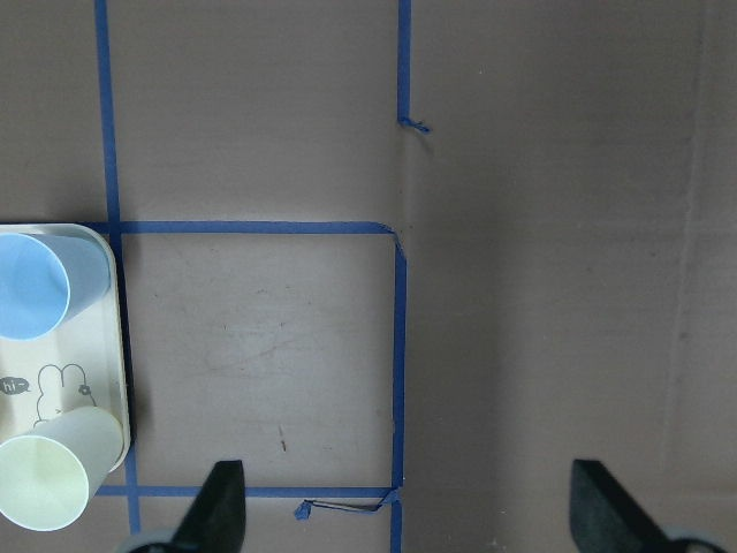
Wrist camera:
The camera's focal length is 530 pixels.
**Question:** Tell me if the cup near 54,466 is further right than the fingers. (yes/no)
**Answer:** No.

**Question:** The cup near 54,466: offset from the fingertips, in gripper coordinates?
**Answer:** Left: 28.4 cm, down: 13.4 cm, forward: 27.7 cm.

